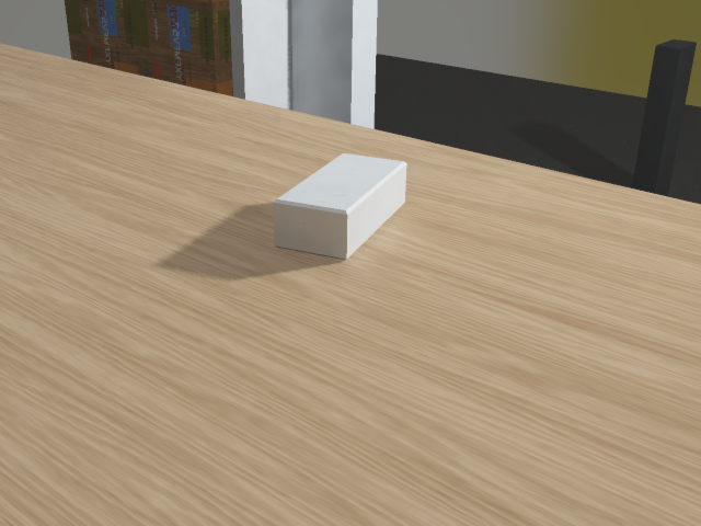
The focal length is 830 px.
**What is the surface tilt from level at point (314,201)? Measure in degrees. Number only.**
2

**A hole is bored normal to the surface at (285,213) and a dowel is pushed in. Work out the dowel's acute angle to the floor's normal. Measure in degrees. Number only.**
90

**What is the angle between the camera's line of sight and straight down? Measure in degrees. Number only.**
65

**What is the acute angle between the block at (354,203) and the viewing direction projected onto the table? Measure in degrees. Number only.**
22

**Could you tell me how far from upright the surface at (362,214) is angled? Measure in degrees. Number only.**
0

